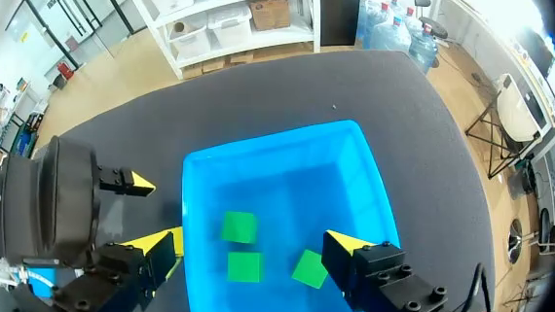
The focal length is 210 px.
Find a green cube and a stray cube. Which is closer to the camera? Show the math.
Green cube: at (311, 271), depth ≈ 15.8 cm
Stray cube: at (240, 229), depth ≈ 18.9 cm
Comparison: 15.8 < 18.9
Closer: green cube
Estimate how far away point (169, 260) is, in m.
0.094
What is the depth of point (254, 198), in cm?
22.8
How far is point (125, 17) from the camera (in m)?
2.075
